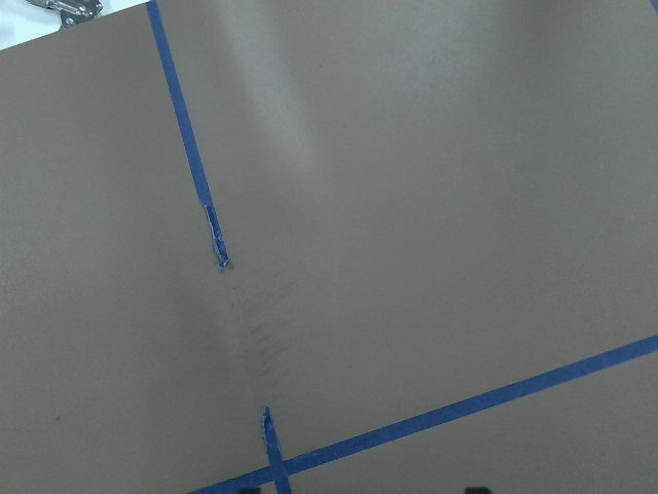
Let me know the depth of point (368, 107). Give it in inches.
It's about 15.2 in away.

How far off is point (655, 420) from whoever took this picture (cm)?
31.6 cm.

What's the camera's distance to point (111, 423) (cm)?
Somewhere near 34.2 cm.

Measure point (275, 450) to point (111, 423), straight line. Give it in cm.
Best guess: 12.0 cm.

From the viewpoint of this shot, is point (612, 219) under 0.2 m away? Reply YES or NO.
NO

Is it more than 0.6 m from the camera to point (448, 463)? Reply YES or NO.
NO

